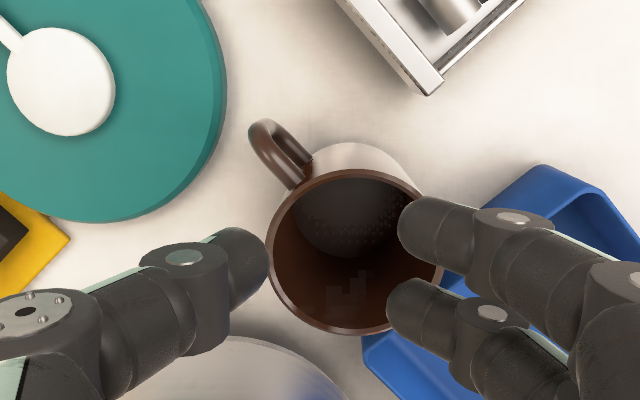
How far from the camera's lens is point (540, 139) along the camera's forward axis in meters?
0.276

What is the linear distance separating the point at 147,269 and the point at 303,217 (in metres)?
0.179

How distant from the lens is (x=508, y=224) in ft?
0.389

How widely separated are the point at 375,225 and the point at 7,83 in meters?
0.237

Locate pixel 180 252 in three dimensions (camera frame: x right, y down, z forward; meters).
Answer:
(-0.040, 0.015, 0.126)

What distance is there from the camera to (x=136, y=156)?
268 millimetres

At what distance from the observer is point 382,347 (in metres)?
0.294

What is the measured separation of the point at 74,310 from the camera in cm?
9.2

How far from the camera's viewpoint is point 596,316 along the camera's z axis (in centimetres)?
8.3

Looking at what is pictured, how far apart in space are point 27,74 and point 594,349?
0.283 metres

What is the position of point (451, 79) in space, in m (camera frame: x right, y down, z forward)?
(0.080, -0.073, 0.268)

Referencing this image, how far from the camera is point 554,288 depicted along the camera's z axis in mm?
97

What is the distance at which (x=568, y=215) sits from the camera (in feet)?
0.941

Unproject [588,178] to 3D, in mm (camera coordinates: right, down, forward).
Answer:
(172, -14, 282)

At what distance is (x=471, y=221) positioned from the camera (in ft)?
0.415

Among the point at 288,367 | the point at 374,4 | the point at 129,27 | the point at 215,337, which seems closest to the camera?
the point at 215,337

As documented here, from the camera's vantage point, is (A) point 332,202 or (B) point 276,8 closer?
(B) point 276,8

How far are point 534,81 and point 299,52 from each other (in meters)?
0.143

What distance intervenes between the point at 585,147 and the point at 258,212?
0.700 feet

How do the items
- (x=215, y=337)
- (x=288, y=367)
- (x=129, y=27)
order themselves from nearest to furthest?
(x=215, y=337) < (x=129, y=27) < (x=288, y=367)

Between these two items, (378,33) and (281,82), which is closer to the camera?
(378,33)

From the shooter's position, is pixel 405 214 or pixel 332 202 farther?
pixel 332 202

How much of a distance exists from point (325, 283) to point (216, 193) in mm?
97
